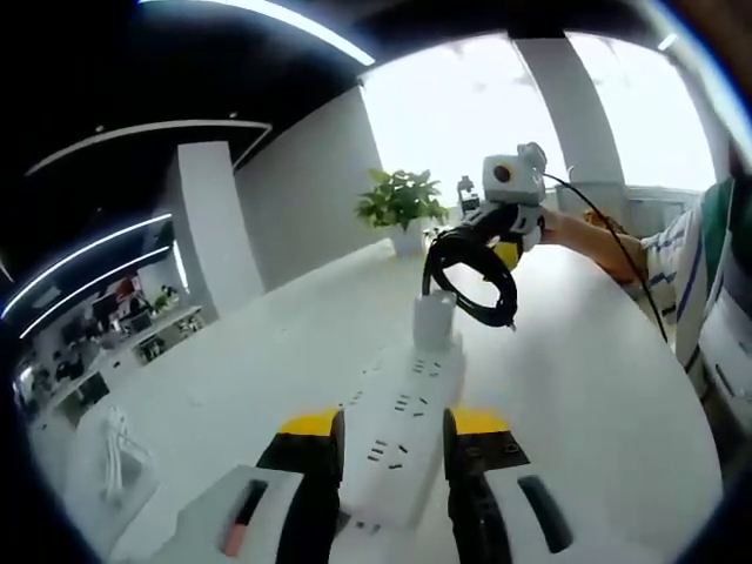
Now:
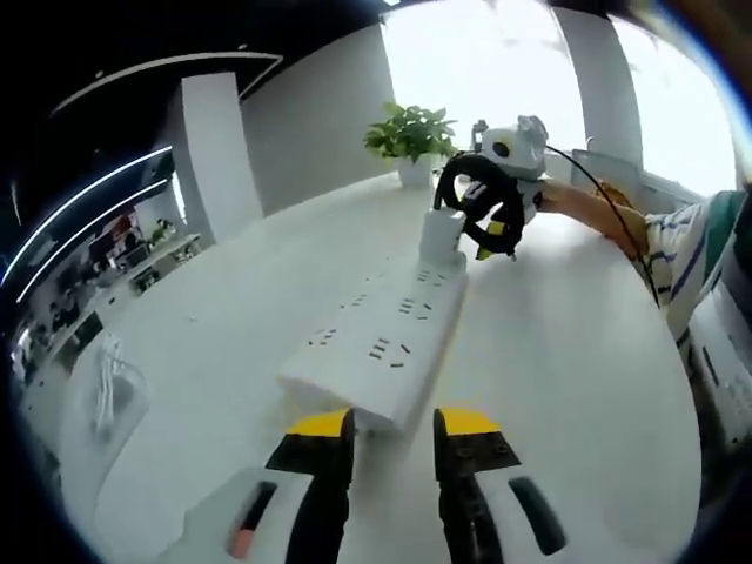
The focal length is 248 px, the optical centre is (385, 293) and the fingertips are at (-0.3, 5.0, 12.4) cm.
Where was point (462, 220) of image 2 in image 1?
[453, 302]
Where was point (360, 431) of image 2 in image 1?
[366, 525]
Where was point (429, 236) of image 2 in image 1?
[421, 325]
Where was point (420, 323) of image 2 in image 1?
[416, 420]
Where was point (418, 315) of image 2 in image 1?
[415, 411]
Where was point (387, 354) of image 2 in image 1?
[385, 456]
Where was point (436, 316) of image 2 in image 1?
[433, 410]
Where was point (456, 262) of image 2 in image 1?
[452, 345]
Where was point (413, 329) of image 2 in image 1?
[409, 427]
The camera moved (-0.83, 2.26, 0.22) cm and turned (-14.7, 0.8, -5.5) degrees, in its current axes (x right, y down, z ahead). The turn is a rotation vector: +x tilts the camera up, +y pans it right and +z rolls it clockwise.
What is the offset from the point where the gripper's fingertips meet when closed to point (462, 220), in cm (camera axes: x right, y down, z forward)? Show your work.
In image 1: (453, 302)
Lens distortion: too large to triangulate
Depth by eye ≈ 21.6 cm
Right of the camera ≈ 7.1 cm
Down from the camera ≈ -6.8 cm
Offset = (right, down, depth) - fingertips = (7.1, -6.8, 21.6) - (-0.3, 5.0, 12.4) = (7.4, -11.8, 9.2) cm
Is that point where the fingertips would close? no
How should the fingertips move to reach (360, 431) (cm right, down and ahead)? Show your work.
In image 1: (366, 525)
Lens distortion: too large to triangulate
Depth by eye ≈ 13.3 cm
Right of the camera ≈ -1.6 cm
Down from the camera ≈ 8.4 cm
Offset = (right, down, depth) - fingertips = (-1.6, 8.4, 13.3) - (-0.3, 5.0, 12.4) = (-1.3, 3.4, 0.9) cm
Is that point where the fingertips would close? no
